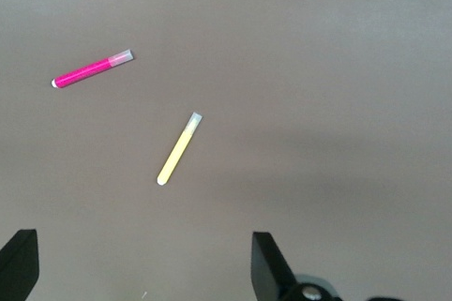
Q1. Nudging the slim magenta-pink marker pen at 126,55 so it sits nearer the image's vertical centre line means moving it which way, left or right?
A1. right

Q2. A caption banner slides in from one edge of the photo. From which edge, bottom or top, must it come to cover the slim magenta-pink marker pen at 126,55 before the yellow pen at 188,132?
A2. top

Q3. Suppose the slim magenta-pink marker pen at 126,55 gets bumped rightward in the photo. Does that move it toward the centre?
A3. yes

